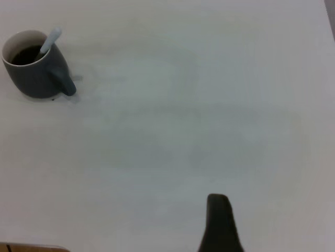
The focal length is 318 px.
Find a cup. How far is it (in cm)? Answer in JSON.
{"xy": [34, 73], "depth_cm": 52.3}
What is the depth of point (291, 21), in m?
0.669
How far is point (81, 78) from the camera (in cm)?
60.0
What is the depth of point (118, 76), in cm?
60.2
